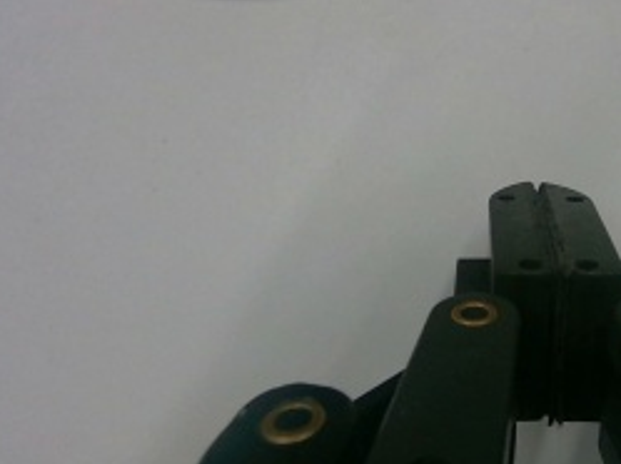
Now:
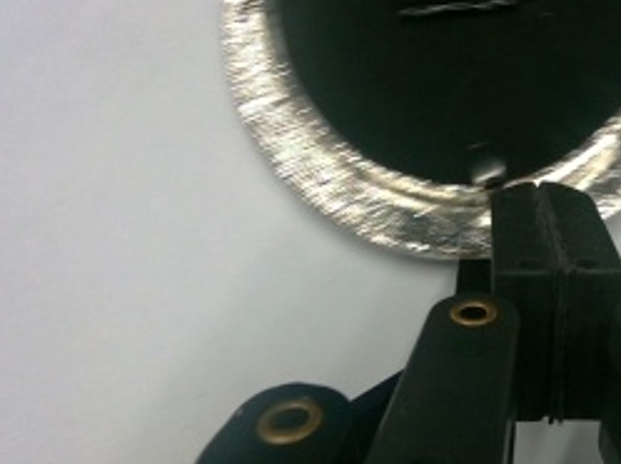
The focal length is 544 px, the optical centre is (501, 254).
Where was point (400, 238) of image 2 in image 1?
moved
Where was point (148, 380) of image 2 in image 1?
[124, 140]
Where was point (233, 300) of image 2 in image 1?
[189, 87]
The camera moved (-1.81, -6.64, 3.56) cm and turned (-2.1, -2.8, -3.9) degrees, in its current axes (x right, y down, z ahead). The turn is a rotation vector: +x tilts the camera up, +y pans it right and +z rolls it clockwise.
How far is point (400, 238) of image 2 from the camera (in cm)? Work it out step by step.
Same point in image 1: it moved, so can't triangulate
Depth: about 11.1 cm
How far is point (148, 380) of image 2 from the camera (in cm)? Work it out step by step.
Same point in image 1: (124, 140)
Lens distortion: small
Without the rotation = (124, 140) rotated by (2.1, 2.8, 3.9) degrees = (168, 99)
Disparity in y = 99 - 380 = -281 px
Pixels from centre = 99 - 254 = -155 px
Depth = (focal length * move down - pixels from centre * move ahead) / disparity = (544 * (-6.64) - (-155) * 3.56) / (-281) = (-3612.16 - (-551.8)) / (-281) = -3060.36 / (-281) = 10.9 cm
